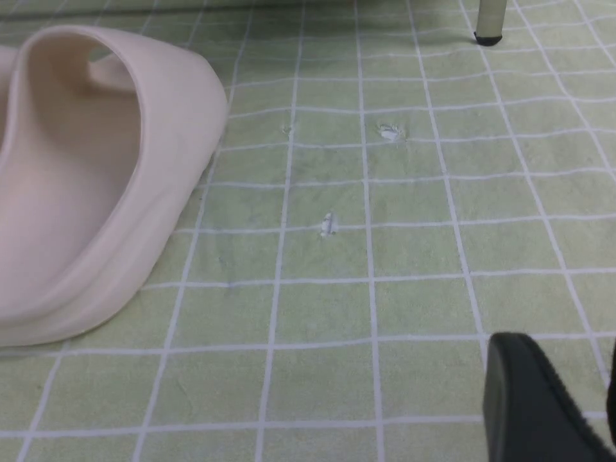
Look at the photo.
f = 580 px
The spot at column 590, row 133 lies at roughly 37.7 centimeters from the camera.
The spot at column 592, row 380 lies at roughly 24.7 centimeters from the camera.
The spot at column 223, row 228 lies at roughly 36.0 centimeters from the camera.
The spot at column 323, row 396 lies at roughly 26.1 centimeters from the camera.
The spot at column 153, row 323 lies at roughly 31.2 centimeters from the camera.
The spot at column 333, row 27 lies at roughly 54.7 centimeters from the camera.
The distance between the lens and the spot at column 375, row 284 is 30.6 centimeters.
